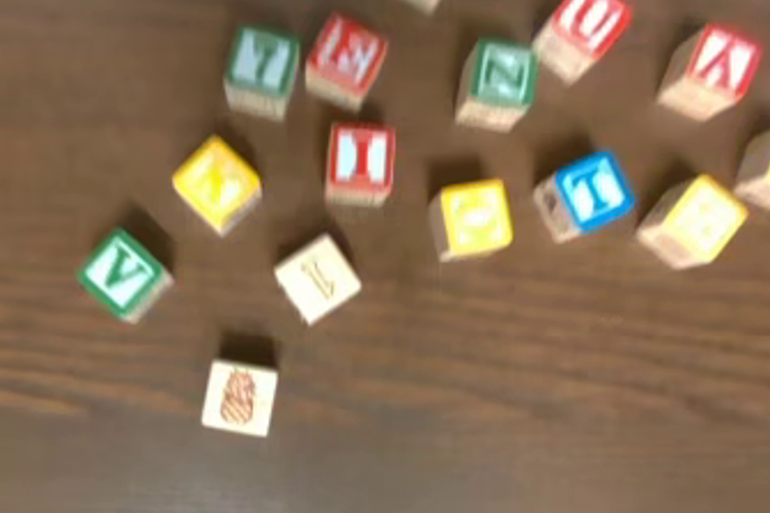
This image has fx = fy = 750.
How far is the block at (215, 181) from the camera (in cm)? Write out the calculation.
Real size ≈ 3.6 cm
Edge pixels: (191, 158), (247, 213)
Size in the image = √((247 - 191)² + (213 - 158)²) = 78 px
Distance = focal length × real size / size in the image = 750 × 3.6 / 78 = 34.6 cm
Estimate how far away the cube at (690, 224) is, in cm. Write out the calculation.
Real size ≈ 4.4 cm
Edge pixels: (662, 260), (721, 187)
Size in the image = √((721 - 662)² + (260 - 187)²) = 94 px
Distance = focal length × real size / size in the image = 750 × 4.4 / 94 = 35.1 cm
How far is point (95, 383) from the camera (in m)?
0.369
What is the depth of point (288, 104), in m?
0.372
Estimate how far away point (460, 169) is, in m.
0.380
